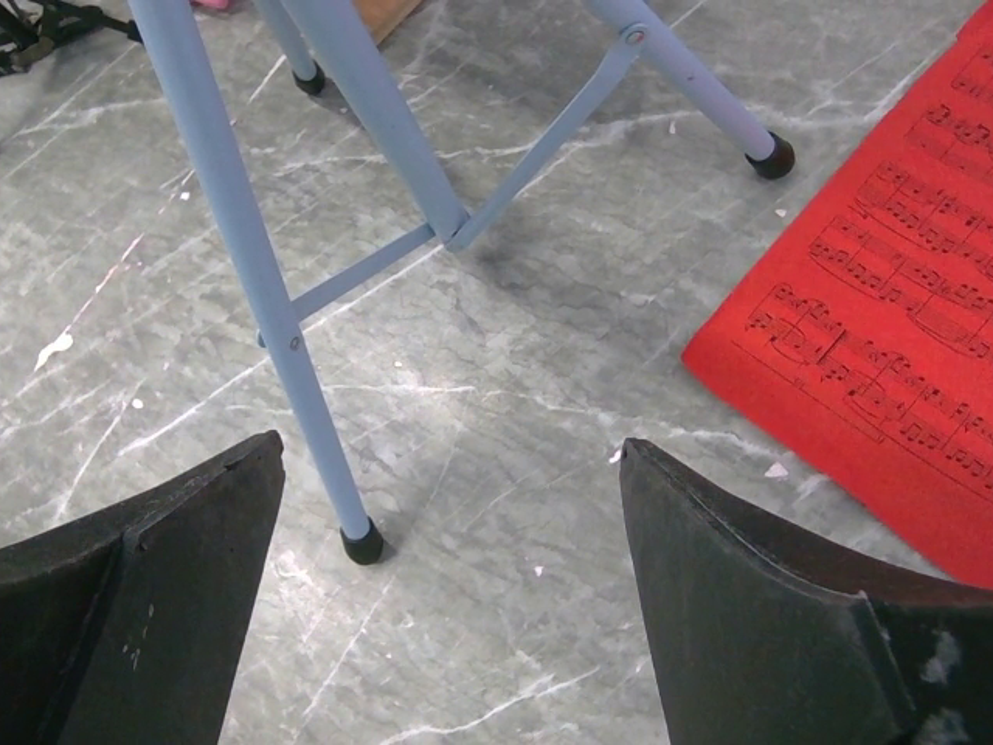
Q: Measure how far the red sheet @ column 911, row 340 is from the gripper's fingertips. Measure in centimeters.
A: Around 27 cm
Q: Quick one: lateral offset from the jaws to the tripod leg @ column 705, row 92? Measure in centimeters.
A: 11 cm to the right
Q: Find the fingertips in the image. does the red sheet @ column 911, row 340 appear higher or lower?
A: Higher
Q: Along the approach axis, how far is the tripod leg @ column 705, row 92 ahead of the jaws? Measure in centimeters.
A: Around 20 cm
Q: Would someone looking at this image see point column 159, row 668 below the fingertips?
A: Yes
